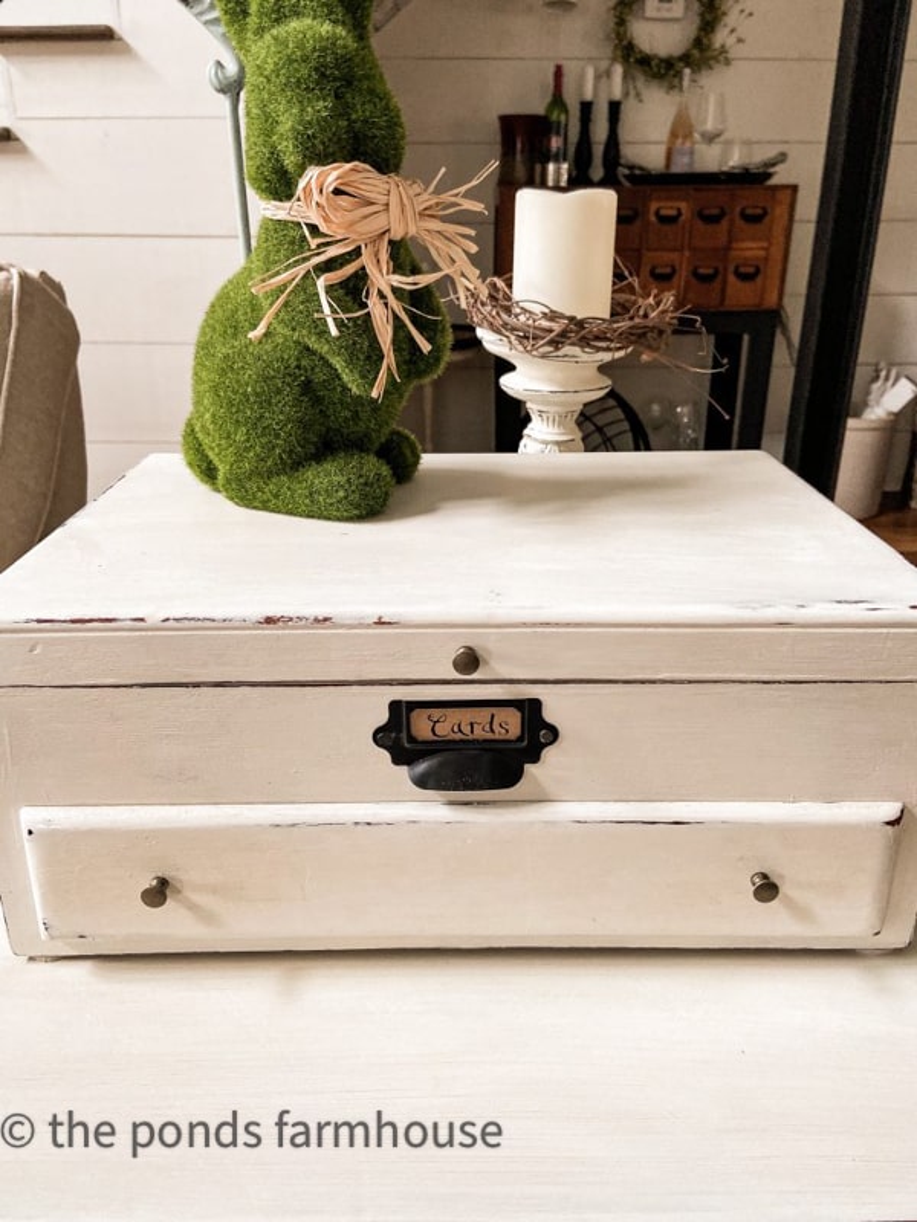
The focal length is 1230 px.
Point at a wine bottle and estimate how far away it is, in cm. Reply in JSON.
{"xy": [557, 133], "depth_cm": 302.3}
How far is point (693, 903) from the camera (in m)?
1.396
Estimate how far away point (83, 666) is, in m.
1.325
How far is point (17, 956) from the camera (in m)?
1.431
